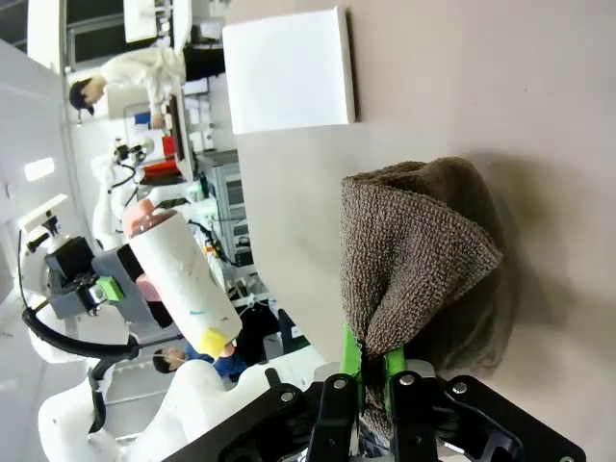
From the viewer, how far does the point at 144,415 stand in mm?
3330

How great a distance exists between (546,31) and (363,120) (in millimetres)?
178

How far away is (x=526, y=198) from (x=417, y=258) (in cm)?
9.5

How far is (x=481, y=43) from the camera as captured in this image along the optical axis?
6.11 inches

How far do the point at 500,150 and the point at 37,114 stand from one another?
4857 mm

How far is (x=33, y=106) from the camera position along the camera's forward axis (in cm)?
312.9

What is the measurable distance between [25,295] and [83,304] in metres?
0.107

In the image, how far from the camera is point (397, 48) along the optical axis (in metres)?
0.219

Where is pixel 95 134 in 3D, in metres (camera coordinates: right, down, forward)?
(-3.289, -1.699, 4.728)

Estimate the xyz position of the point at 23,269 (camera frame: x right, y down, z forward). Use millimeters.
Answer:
(-337, 33, 328)

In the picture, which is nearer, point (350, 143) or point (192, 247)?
point (192, 247)

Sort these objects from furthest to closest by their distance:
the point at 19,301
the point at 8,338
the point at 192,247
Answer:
the point at 19,301
the point at 8,338
the point at 192,247

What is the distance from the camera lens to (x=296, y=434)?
0.094 meters

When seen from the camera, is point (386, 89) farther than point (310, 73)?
No

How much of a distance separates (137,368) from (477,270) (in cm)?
483.1

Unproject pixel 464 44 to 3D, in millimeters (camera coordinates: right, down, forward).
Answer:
(93, -114, 167)

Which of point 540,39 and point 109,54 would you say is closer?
point 540,39

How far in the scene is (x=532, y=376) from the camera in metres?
0.170

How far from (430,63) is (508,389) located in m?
0.218

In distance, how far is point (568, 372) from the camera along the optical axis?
5.71 inches

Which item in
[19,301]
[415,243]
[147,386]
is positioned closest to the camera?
[415,243]

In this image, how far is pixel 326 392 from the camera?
98 millimetres

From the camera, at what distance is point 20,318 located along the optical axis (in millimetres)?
2270
